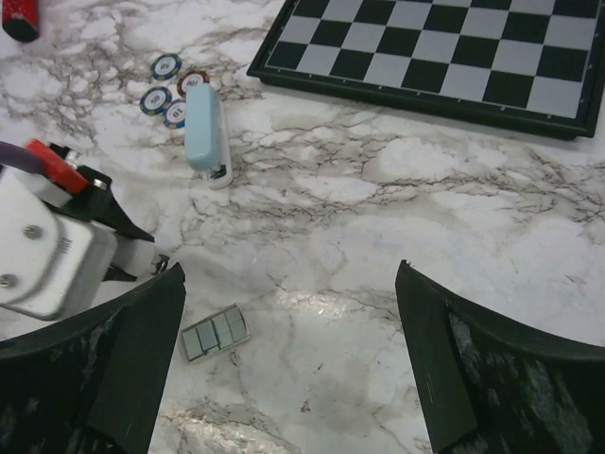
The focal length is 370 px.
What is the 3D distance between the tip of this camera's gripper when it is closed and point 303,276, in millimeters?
167

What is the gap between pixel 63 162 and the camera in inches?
7.68

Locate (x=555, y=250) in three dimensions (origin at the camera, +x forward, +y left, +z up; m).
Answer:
(0.280, -0.191, -0.016)

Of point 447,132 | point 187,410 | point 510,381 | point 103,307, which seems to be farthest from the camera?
point 447,132

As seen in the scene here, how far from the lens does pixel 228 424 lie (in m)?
0.28

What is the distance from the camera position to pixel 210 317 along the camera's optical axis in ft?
1.01

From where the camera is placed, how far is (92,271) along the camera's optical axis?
0.520 ft

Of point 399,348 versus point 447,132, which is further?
point 447,132

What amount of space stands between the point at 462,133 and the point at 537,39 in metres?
0.11

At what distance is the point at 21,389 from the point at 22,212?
10.8 centimetres

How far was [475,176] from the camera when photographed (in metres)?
0.31

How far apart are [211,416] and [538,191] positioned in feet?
1.04

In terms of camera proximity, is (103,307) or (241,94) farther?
(241,94)

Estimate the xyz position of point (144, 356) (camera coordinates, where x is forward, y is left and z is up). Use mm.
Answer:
(111, 48, -38)

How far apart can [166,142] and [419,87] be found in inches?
10.40

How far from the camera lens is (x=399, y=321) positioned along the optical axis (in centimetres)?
28.6

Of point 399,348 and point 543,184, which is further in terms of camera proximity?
point 543,184

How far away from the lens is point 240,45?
432mm

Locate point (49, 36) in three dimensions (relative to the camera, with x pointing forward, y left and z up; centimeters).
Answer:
(52.0, 36.2, 27.3)

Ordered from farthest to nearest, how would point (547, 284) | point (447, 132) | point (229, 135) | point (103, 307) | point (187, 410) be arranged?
point (229, 135), point (447, 132), point (187, 410), point (547, 284), point (103, 307)

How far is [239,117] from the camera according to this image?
1.287 ft

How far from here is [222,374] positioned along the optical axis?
29.9cm

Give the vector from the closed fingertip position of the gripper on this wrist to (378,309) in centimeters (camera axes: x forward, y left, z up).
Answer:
(14.3, -6.4, -4.4)

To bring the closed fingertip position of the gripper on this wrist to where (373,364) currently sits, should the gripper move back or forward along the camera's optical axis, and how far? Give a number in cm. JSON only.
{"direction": "forward", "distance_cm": 12.9}

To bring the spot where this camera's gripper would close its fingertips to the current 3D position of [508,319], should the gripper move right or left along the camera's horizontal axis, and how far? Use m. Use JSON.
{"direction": "right", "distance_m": 0.057}

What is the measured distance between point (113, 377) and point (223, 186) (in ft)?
0.92

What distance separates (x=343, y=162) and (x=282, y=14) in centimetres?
19.3
